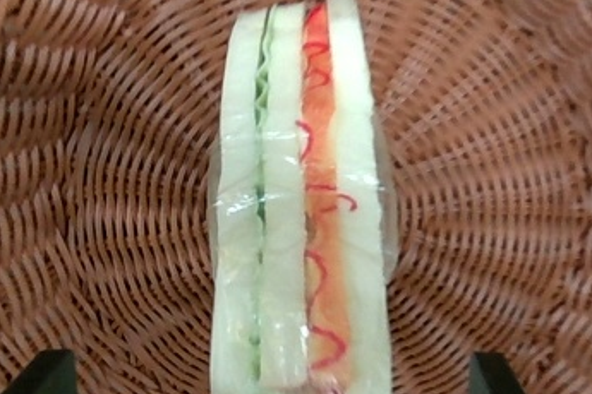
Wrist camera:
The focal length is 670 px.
Prompt: Are the gripper and the basket near [83, 72] aligned to within 51 mm?
Response: no

Prompt: gap between jaw tips and the sandwich near [297, 244] in millimeters?
Response: 36 mm

Prompt: Distance the end effector must still advance to come level with the basket near [83, 72] in millimeters?
Response: 118 mm

